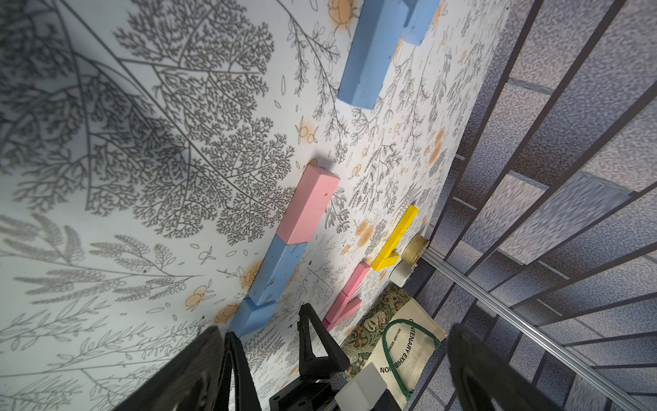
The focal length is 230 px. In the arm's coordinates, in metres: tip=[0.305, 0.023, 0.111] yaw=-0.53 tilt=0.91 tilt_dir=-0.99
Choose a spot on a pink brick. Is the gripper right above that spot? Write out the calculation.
Pink brick: at (318, 184)
Where the gripper would land: (215, 216)
Gap right in the image: about 0.067 m
Gap up in the image: about -0.012 m (as if seen from straight overhead; perspective puts the point's pixel above the landing spot)
Image right, in the arm's axes = (cos(yaw), sin(yaw)) = (cos(-0.53), sin(-0.53)) = (0.863, -0.506)
Image up, in the arm's axes = (-sin(yaw), cos(yaw)) = (0.506, 0.863)
Move = gap right * image right + gap up * image up = 0.067 * (0.863, -0.506) + (-0.012) * (0.506, 0.863) = (0.052, -0.044) m
Target = tip + move = (0.305, 0.023) + (0.052, -0.044) = (0.357, -0.021) m
Length of the move = sqrt(0.052^2 + (-0.044)^2) = 0.068 m
Lined up (within 0.02 m)? 0.068 >= 0.02, so no
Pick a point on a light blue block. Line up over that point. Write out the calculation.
Light blue block: at (379, 27)
Where the gripper would land: (215, 216)
Gap right in the image: about 0.122 m
Gap up in the image: about 0.070 m
Image right, in the arm's axes = (cos(yaw), sin(yaw)) = (cos(-0.53), sin(-0.53)) = (0.863, -0.506)
Image up, in the arm's axes = (-sin(yaw), cos(yaw)) = (0.506, 0.863)
Move = gap right * image right + gap up * image up = 0.122 * (0.863, -0.506) + 0.070 * (0.506, 0.863) = (0.141, -0.001) m
Target = tip + move = (0.305, 0.023) + (0.141, -0.001) = (0.446, 0.022) m
Length of the move = sqrt(0.141^2 + (-0.001)^2) = 0.141 m
Already lined up (within 0.02 m)? 0.141 >= 0.02, so no
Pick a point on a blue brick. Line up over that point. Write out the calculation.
Blue brick: at (249, 320)
Where the gripper would land: (215, 216)
Gap right in the image: about -0.017 m (as if seen from straight overhead; perspective puts the point's pixel right of the landing spot)
Gap up in the image: about -0.102 m
Image right, in the arm's axes = (cos(yaw), sin(yaw)) = (cos(-0.53), sin(-0.53)) = (0.863, -0.506)
Image up, in the arm's axes = (-sin(yaw), cos(yaw)) = (0.506, 0.863)
Move = gap right * image right + gap up * image up = -0.017 * (0.863, -0.506) + (-0.102) * (0.506, 0.863) = (-0.066, -0.079) m
Target = tip + move = (0.305, 0.023) + (-0.066, -0.079) = (0.239, -0.056) m
Length of the move = sqrt((-0.066)^2 + (-0.079)^2) = 0.103 m
Already lined up (within 0.02 m)? 0.103 >= 0.02, so no
